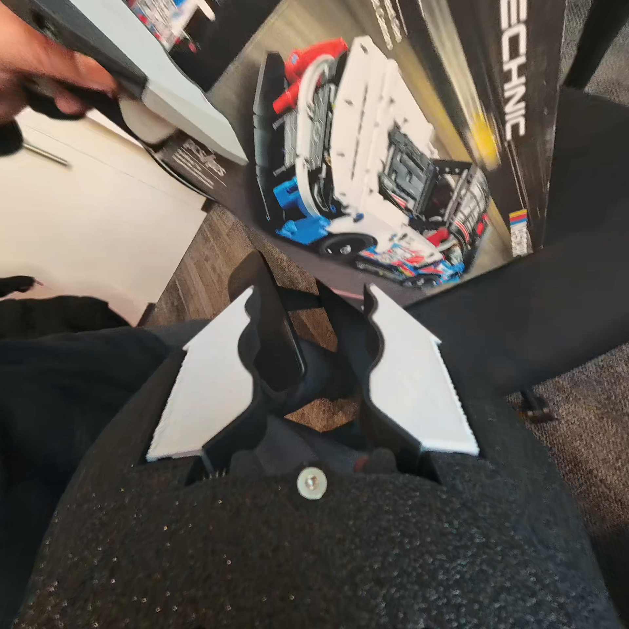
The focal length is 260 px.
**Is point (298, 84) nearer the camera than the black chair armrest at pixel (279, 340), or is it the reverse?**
point (298, 84)

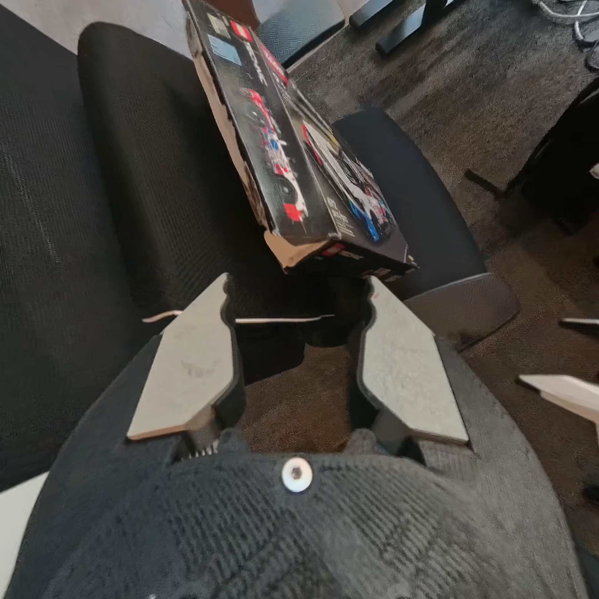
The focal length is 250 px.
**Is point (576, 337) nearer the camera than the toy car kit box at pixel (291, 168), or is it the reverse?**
the toy car kit box at pixel (291, 168)

